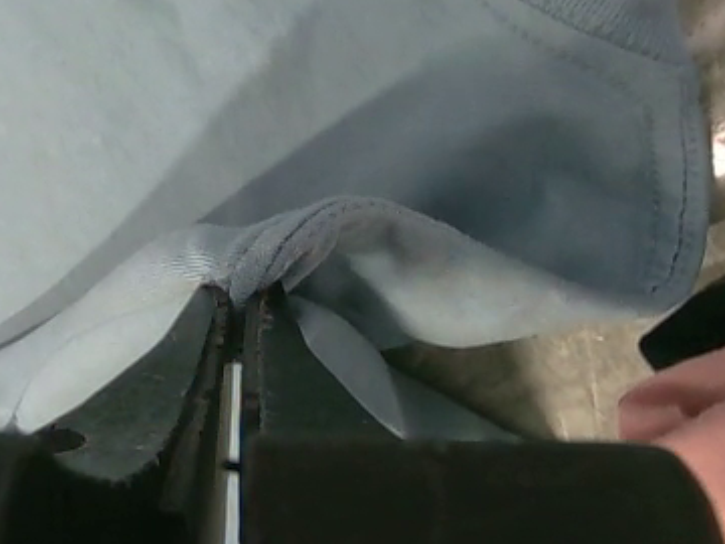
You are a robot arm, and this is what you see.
**Question:** Determine whether pixel (305, 414) is located at a distance greater than 20 centimeters from the camera.
**Answer:** No.

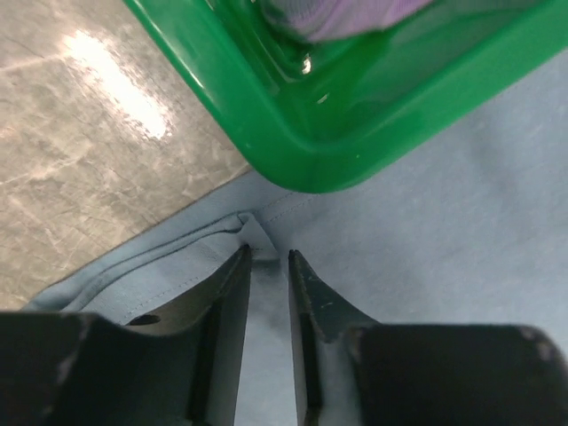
**Question:** Determine whether pixel (367, 153) is located at a distance greater than 16 centimeters from the camera.
**Answer:** No.

